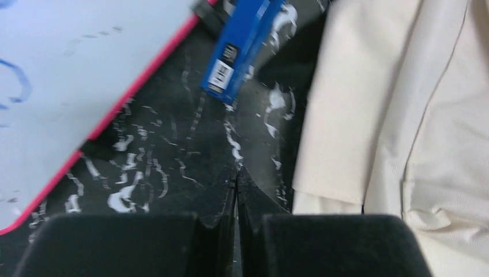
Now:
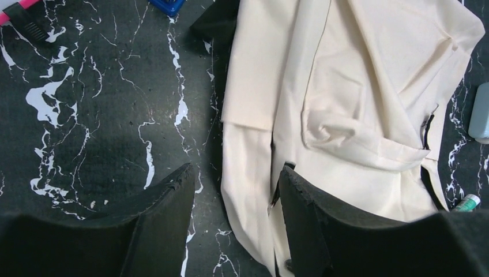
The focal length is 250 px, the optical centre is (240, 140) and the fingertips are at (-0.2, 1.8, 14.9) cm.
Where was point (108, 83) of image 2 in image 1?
[172, 183]
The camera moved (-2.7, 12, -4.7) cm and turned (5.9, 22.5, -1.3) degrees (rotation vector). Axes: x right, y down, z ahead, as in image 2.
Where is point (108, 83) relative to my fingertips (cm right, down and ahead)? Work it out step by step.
Match in image 1: (172, 183)
Lens distortion: small
Without the rotation = (172, 183) rotated by (-5.9, -22.5, 1.3) degrees = (41, 220)
Shift in y = 220 - 83 = 137 px
Pixels from centre = 220 - 140 = 80 px
Depth = (focal length * move down - pixels from centre * move ahead) / shift = (250 * 12 - 80 * (-4.7)) / 137 = (3000 - (-376)) / 137 = 3376 / 137 = 24.6 cm
Right of the camera ~ -13.1 cm
Down from the camera ~ -5.7 cm
From the fingertips = (right, down, depth) - fingertips = (-13.1, -5.7, 24.6) - (-0.2, 1.8, 14.9) = (-12.9, -7.5, 9.7) cm
Between the fingers? no
